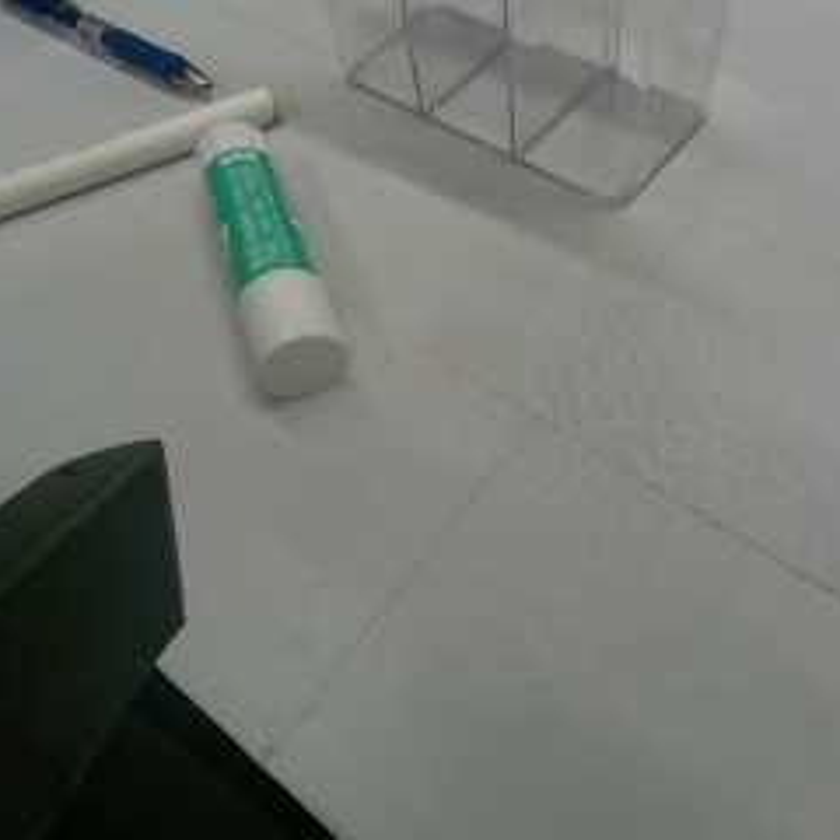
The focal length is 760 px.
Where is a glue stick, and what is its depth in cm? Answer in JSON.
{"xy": [285, 309], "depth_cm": 20.4}
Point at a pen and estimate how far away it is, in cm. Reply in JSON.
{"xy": [141, 54], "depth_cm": 29.8}
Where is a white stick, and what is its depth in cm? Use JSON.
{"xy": [89, 166], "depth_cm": 26.5}
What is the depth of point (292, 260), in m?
0.214
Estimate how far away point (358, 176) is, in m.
0.265
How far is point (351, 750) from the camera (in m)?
0.171
